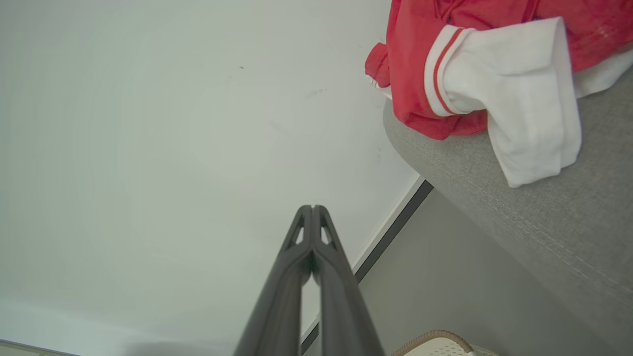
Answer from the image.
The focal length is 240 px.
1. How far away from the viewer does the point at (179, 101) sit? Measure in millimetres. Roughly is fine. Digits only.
526
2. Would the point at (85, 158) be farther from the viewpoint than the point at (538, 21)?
yes
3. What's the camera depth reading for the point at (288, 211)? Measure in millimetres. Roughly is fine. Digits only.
683
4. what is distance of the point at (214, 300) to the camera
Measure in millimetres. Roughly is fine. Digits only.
824
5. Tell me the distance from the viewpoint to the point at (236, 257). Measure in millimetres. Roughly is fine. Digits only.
744
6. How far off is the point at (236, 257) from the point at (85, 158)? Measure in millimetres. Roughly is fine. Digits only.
457
